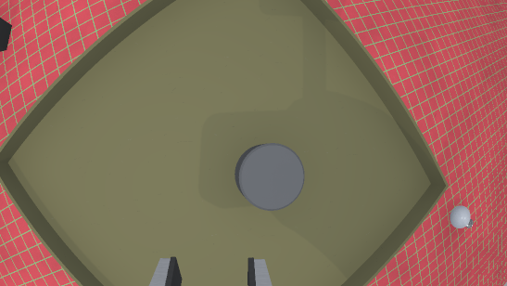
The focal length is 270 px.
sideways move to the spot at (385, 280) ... Right 16.5 cm
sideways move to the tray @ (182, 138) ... Left 3.1 cm
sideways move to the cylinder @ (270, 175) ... Right 3.3 cm
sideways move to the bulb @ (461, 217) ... Right 25.8 cm
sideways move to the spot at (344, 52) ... Right 10.9 cm
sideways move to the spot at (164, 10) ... Left 4.9 cm
